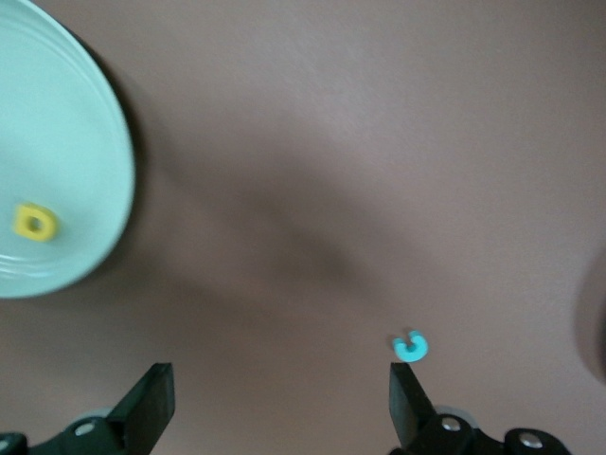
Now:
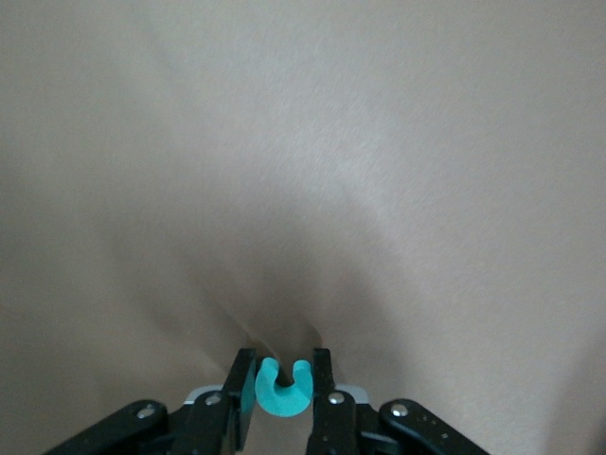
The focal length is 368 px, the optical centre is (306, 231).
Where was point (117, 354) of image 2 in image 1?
[333, 350]
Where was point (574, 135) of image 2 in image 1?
[556, 154]
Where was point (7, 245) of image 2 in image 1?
[258, 318]
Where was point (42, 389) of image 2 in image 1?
[300, 377]
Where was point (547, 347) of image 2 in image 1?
[565, 273]
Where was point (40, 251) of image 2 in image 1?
[276, 315]
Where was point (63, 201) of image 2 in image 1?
[279, 287]
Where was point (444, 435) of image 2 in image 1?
on the gripper
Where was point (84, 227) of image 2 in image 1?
[295, 297]
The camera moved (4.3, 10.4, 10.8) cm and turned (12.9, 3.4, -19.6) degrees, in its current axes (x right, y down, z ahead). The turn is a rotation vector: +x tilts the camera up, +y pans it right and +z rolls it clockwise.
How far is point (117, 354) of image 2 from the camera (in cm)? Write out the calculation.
In image 1: (333, 350)
Lens distortion: small
Corrected for the turn = (333, 350) rotated by (-12.9, -3.4, 19.6) degrees = (252, 448)
Parallax in x = 252 - 117 = 135 px
Pixels from centre = 252 - 306 = -54 px
Depth = (focal length × move right - pixels from centre × move ahead) / parallax = (368 × 4.3 - (-54) × 10.8) / 135 = (1582.4 - (-583.2)) / 135 = 2165.6 / 135 = 16.0 cm
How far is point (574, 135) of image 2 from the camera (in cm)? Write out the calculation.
In image 1: (556, 154)
Lens distortion: small
Corrected for the turn = (556, 154) rotated by (-12.9, -3.4, 19.6) degrees = (524, 319)
Parallax in y = 319 - 135 = 184 px
Pixels from centre = 319 - 231 = 88 px
Depth = (focal length × move down - pixels from centre × move ahead) / parallax = (368 × 10.4 - 88 × 10.8) / 184 = (3827.2 - 950.4) / 184 = 2876.8 / 184 = 15.6 cm
